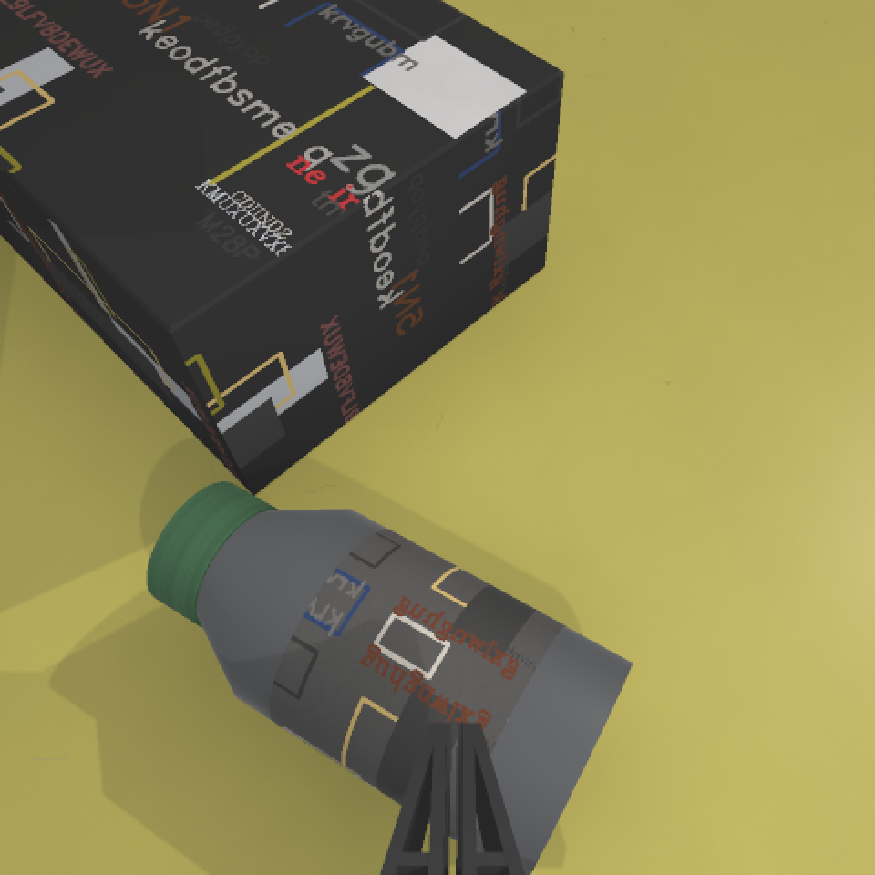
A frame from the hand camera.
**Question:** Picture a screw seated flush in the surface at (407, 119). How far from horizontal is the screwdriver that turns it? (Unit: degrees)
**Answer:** 90

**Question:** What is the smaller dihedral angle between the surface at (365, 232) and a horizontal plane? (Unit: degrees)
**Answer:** 90

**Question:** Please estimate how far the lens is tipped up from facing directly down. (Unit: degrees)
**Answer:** 31

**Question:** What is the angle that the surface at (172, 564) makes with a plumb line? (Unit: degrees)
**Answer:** 53

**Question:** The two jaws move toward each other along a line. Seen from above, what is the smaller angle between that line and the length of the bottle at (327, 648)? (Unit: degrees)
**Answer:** 30

